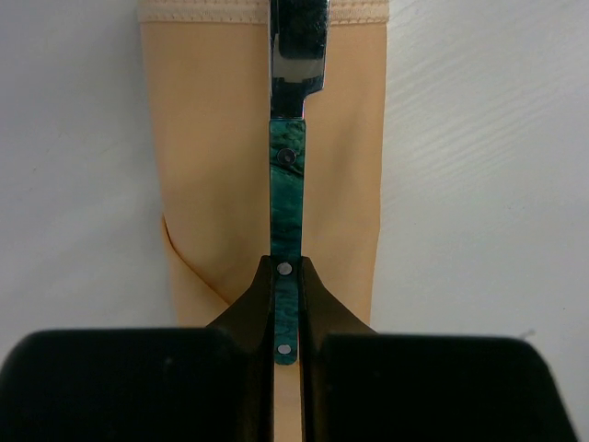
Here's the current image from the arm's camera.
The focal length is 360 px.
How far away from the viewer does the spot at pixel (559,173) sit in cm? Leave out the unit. 18.4
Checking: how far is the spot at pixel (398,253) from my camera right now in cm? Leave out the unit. 19.0
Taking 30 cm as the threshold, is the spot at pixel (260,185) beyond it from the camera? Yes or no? No
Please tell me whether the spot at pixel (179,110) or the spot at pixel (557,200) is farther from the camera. spot at pixel (557,200)
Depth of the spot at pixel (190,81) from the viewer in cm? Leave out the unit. 12.9
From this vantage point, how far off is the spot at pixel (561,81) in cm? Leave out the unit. 16.5
